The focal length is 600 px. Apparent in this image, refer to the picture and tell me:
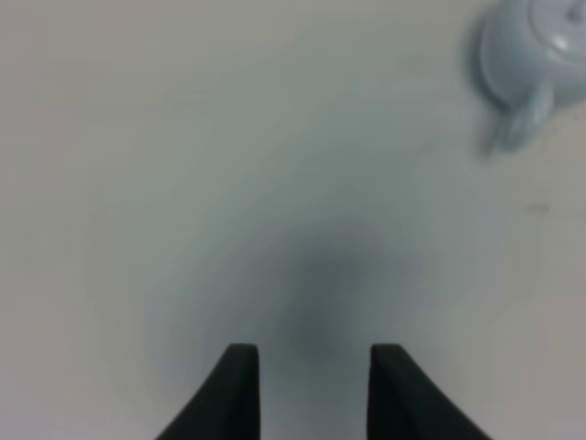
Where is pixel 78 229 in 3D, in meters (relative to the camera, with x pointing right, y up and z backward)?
(-0.115, -0.005, -0.325)

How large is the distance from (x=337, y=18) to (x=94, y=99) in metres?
0.14

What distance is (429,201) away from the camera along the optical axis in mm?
321

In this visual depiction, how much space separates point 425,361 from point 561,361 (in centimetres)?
6.9

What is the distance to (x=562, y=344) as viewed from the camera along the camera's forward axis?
0.31m

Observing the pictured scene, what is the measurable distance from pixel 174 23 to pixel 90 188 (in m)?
0.10

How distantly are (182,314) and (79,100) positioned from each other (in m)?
0.13

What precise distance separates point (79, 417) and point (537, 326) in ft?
0.78

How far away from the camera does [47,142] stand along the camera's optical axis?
33.1 centimetres

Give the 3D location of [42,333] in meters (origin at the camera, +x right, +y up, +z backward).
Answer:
(-0.130, -0.059, -0.317)

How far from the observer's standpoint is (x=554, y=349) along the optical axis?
1.013 feet

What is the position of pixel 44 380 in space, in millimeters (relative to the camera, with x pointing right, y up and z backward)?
(-127, -82, -314)

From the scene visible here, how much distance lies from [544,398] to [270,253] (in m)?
0.16

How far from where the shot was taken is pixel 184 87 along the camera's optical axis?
33.4 centimetres

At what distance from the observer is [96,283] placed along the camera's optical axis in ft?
1.05

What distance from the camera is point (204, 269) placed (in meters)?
0.32

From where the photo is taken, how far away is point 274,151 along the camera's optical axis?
327 mm

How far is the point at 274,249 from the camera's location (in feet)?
1.05
